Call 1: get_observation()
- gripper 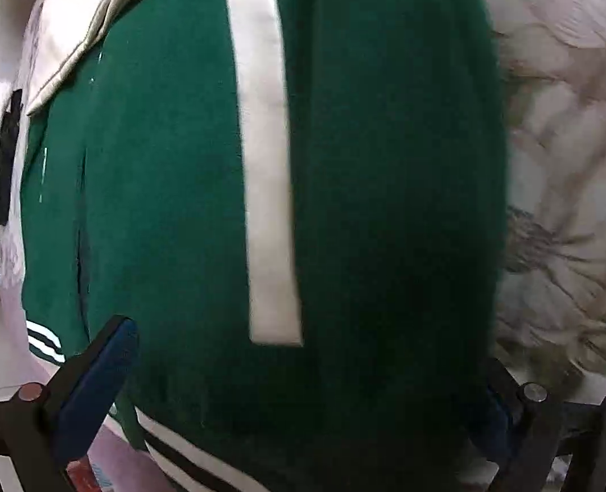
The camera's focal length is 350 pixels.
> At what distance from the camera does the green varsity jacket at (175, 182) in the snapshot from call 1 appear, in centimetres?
~13.7 cm
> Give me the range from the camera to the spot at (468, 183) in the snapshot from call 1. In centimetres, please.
~8.3 cm
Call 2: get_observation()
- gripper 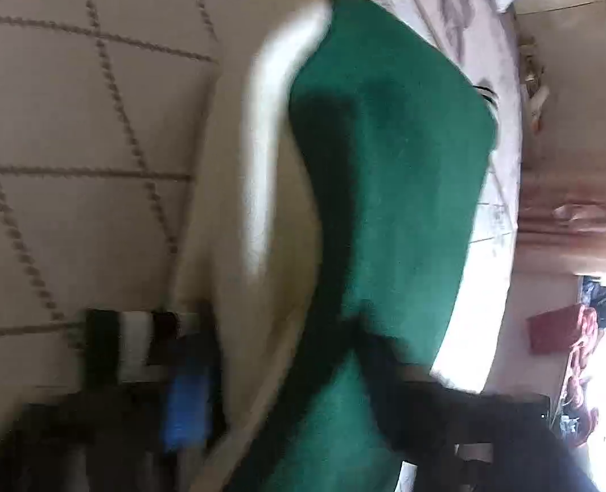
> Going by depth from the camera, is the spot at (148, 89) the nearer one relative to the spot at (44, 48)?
no
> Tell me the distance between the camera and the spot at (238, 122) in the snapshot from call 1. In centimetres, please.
~11.9 cm
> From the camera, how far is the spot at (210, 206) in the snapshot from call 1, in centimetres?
~12.8 cm
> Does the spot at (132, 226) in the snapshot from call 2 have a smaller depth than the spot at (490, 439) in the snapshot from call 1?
no
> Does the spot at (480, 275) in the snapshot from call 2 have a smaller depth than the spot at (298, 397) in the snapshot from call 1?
no
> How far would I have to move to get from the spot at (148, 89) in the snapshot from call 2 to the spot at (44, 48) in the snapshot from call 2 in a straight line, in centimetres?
~5.1 cm
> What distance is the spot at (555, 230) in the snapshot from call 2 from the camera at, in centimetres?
~120.7 cm
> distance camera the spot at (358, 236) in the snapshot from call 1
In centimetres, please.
~9.6 cm
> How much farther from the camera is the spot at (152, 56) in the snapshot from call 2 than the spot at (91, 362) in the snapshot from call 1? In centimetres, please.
4.9 cm
